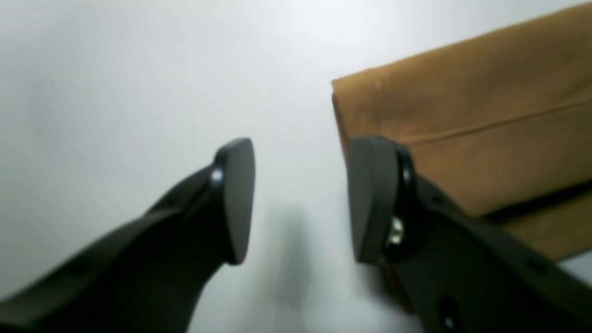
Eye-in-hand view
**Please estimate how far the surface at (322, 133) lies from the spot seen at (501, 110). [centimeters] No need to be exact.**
9 centimeters

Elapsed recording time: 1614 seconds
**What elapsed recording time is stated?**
1614 seconds

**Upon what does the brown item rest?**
The brown item rests on a smooth, pale surface.

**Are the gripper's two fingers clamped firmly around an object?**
No, the two fingers are apart and are not clamped around anything.

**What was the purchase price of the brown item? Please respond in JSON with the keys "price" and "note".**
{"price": null, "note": "The purchase price cannot be determined from the photo."}

